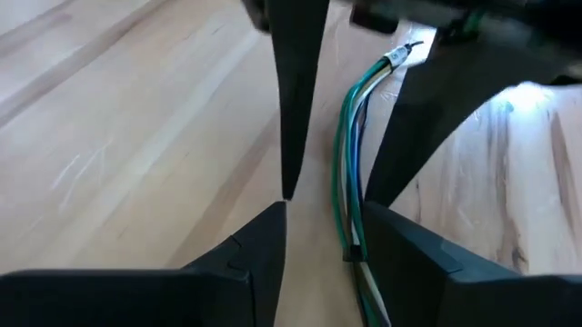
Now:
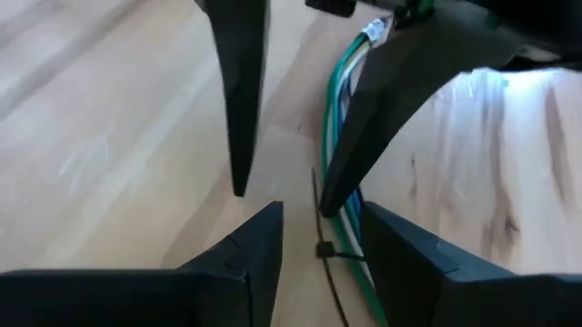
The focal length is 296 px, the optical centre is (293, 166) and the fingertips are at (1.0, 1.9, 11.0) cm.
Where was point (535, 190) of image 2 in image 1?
[542, 218]
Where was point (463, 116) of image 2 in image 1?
[468, 140]
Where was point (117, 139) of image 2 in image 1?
[120, 146]
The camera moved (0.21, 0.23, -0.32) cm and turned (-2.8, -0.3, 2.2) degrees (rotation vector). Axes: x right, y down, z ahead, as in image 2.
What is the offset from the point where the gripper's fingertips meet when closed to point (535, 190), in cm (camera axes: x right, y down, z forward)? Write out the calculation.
In image 1: (542, 218)
Lens distortion: small
With the camera's turn undone = (542, 218) rotated by (2.8, 0.3, -2.2) degrees = (545, 194)
Shift in x = 545 - 535 = 10 px
Pixels from centre = 545 - 293 = 252 px
Depth = (focal length * move right - pixels from centre * move ahead) / shift = (296 * 0.21 - 252 * (-0.32)) / 10 = (62.16 - (-80.64)) / 10 = 142.8 / 10 = 14.3 cm
Right of the camera ~ 11.9 cm
Down from the camera ~ 1.2 cm
Offset = (right, down, depth) - fingertips = (11.9, 1.2, 14.3) - (1.0, 1.9, 11.0) = (10.9, -0.7, 3.3) cm
Would the fingertips close on that exact spot? no
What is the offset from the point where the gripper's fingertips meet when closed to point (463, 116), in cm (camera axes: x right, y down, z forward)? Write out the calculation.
In image 1: (468, 140)
Lens distortion: small
With the camera's turn undone = (468, 140) rotated by (2.8, 0.3, -2.2) degrees = (470, 118)
Shift in x = 470 - 463 = 7 px, too small to triangulate
Estimated depth ~ 17.3 cm
Right of the camera ~ 10.1 cm
Down from the camera ~ -2.9 cm
Offset = (right, down, depth) - fingertips = (10.1, -2.9, 17.3) - (1.0, 1.9, 11.0) = (9.1, -4.8, 6.3) cm
Would the fingertips close on that exact spot? no
